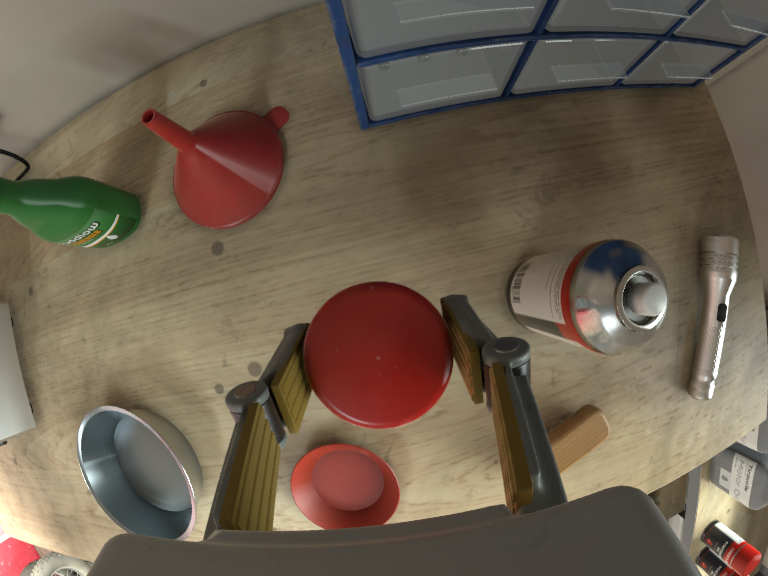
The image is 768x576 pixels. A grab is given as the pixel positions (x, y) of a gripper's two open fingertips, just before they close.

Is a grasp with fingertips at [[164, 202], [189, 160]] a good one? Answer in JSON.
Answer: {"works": false, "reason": "finger_hits_object"}

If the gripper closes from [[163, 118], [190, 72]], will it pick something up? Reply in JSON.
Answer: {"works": false, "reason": "finger_hits_object"}

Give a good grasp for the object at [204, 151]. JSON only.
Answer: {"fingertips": [[166, 155], [188, 114]]}

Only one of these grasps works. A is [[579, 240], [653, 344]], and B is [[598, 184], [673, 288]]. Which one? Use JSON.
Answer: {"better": "A", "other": "slips"}

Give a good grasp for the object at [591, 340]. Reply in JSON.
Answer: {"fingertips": [[555, 346], [666, 251]]}

